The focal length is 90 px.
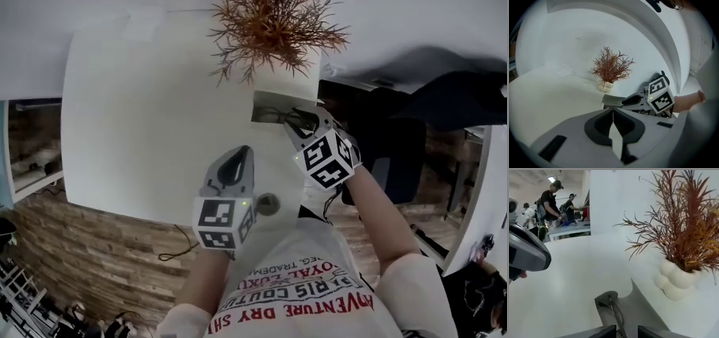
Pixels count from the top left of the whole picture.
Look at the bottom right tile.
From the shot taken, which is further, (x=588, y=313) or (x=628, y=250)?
(x=628, y=250)

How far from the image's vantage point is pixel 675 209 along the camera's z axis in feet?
0.512

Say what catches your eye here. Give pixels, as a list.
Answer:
- glasses case (641,311)

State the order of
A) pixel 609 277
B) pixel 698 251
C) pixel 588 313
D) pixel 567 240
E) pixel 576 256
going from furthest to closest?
pixel 567 240 > pixel 576 256 > pixel 609 277 > pixel 588 313 > pixel 698 251

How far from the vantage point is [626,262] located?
0.325 m

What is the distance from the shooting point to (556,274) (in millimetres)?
273

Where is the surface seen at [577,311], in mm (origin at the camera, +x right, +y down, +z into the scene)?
(-77, 106, 151)

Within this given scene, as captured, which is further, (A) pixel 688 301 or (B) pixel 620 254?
(B) pixel 620 254

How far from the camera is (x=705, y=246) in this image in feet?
0.316

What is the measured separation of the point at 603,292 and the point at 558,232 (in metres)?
1.286

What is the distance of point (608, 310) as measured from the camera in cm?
14.5

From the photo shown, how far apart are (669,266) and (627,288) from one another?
11.0cm

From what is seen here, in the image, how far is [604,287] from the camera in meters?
0.211

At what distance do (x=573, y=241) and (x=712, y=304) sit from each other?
70.6 cm

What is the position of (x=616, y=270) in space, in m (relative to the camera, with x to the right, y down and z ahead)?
(0.009, 0.051, 0.277)

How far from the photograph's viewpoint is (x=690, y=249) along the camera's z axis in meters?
0.120

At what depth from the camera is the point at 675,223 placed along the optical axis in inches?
6.06

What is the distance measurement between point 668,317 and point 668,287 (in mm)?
66
